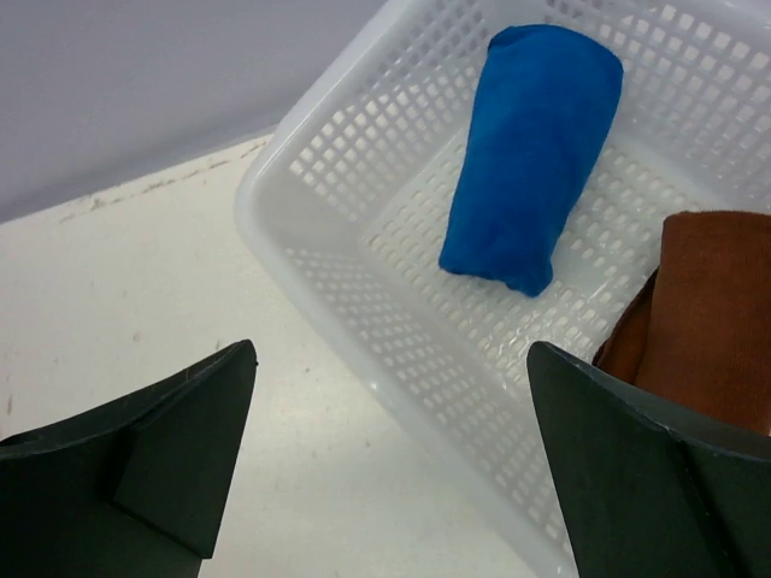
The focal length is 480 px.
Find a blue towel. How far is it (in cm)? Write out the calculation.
Location: (536, 149)
Edges: (491, 279), (567, 29)
Apparent size = sqrt((567 - 491)^2 + (279 - 29)^2) = 261 px
Actual size: about 15.4 cm
Depth = focal length * actual size / apparent size = 480 * 15.4 / 261 = 28.3 cm
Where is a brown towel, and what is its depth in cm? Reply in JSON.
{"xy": [711, 313], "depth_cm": 23.5}
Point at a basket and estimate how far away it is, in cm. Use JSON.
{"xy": [247, 211], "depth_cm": 28.9}
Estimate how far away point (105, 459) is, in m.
0.073
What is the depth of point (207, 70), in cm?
35.2
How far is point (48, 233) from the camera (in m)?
0.488
